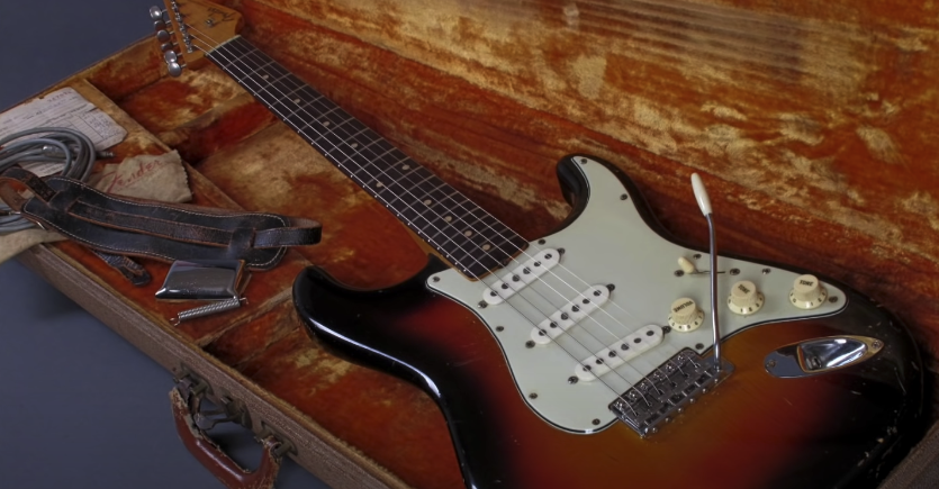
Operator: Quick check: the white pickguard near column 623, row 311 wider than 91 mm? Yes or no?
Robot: Yes
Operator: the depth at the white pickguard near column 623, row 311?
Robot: Maybe 1164 mm.
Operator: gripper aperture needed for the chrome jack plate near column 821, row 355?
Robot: About 23 mm, judging by the image.
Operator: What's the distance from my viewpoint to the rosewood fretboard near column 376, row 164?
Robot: The depth is 1329 mm.
